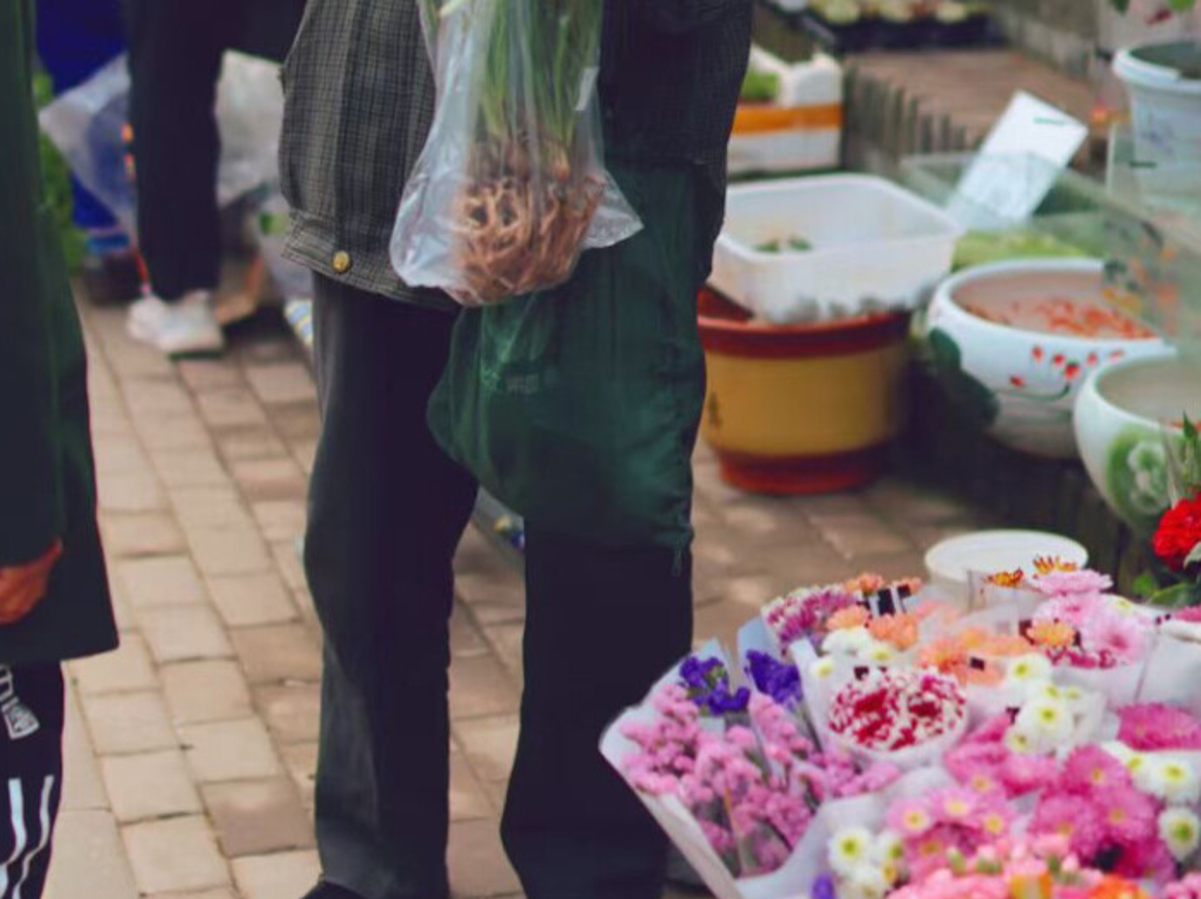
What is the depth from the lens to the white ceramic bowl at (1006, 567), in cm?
459.8
